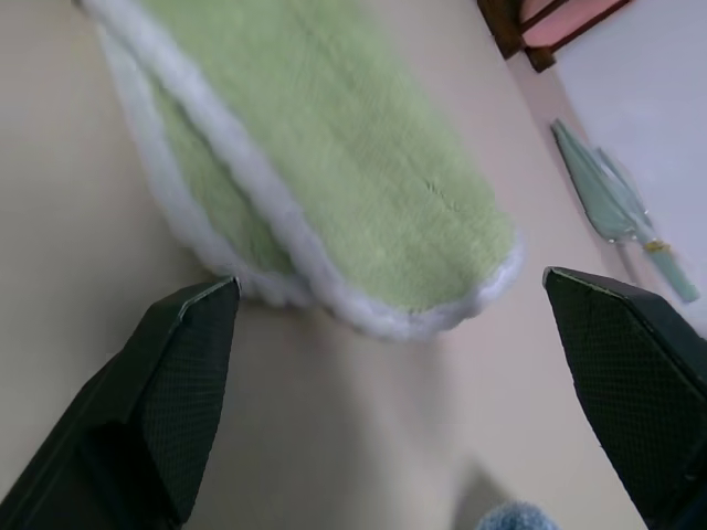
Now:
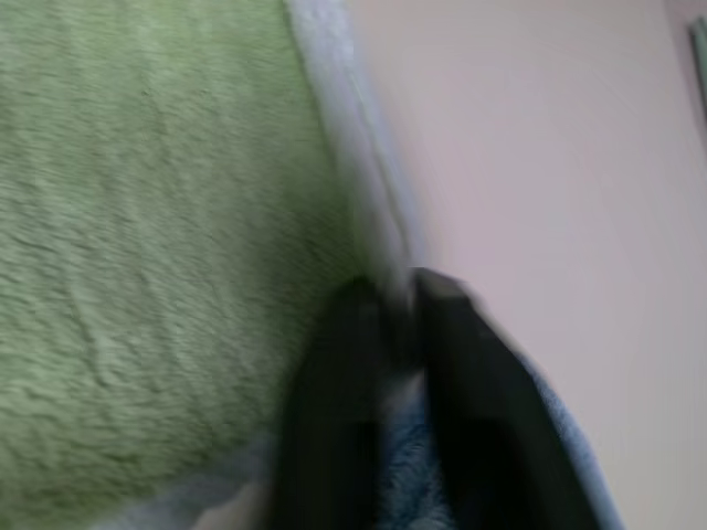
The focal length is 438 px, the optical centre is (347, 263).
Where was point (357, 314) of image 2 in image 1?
on the gripper
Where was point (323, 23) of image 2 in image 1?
[319, 234]
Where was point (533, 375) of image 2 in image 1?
on the gripper
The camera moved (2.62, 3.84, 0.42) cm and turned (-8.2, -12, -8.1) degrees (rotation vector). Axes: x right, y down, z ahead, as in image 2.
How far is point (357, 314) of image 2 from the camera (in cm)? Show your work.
Match in image 1: it moves with the camera, so can't triangulate
Depth: about 7.5 cm
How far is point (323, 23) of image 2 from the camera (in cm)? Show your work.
Match in image 1: (319, 234)
Lens distortion: small
Without the rotation = (319, 234) rotated by (8.2, 12, 8.1) degrees = (421, 172)
Disparity in y = 172 - 23 = 149 px
Pixels from centre = 172 - 263 = -91 px
Depth = (focal length * move down - pixels from centre * move ahead) / disparity = (438 * 3.84 - (-91) * 0.42) / 149 = (1681.92 - (-38.22)) / 149 = 1720.14 / 149 = 11.5 cm
